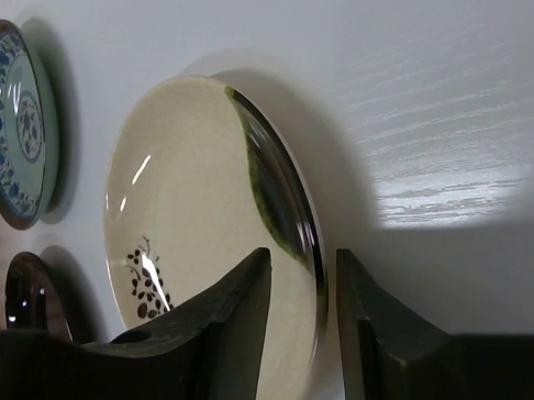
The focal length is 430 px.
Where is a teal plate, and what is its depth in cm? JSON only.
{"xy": [19, 124], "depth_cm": 33.7}
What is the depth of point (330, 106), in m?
0.148
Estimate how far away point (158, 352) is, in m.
0.061
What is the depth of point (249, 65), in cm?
17.1
